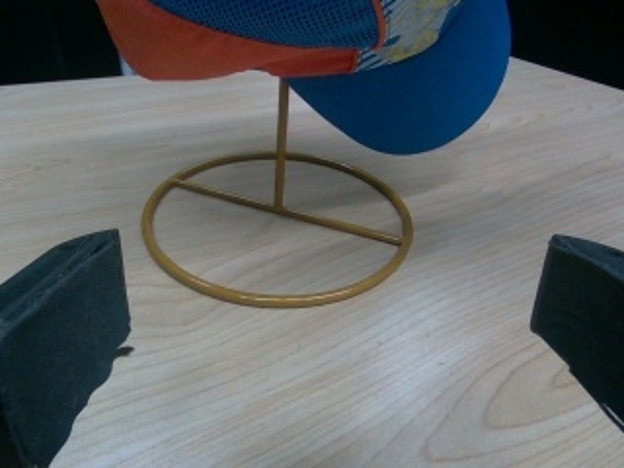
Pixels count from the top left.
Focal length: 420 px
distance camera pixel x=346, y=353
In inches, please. 7.0 in
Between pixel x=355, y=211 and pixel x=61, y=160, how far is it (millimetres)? 212 mm
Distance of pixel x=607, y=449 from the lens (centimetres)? 15.5 cm
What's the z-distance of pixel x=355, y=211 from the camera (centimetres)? 26.9 cm
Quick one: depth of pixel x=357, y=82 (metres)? 0.209 m
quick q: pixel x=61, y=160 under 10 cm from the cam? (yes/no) No
